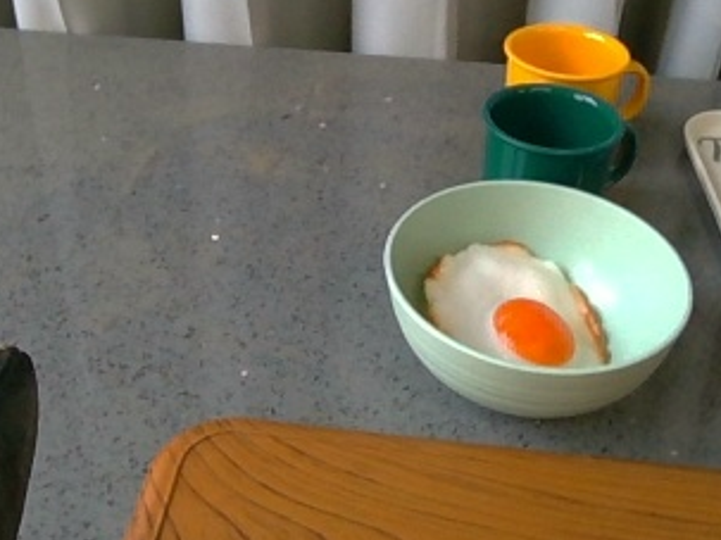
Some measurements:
**Question:** The spot at pixel (403, 1) or the spot at pixel (205, 205): which one is nearer the camera?
**Answer:** the spot at pixel (205, 205)

**Question:** i need the depth for the spot at pixel (70, 538)
Measure in centimeters.
**Answer:** 35.3 cm

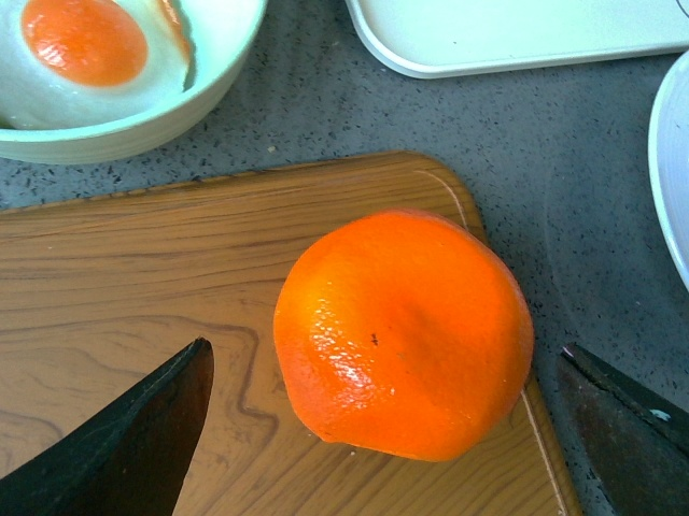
**Question:** The spot at pixel (174, 131) or the spot at pixel (445, 204): which one is nearer the camera?
**Answer:** the spot at pixel (174, 131)

**Question:** i need the depth for the spot at pixel (268, 22)
Measure in centimeters.
**Answer:** 20.1 cm

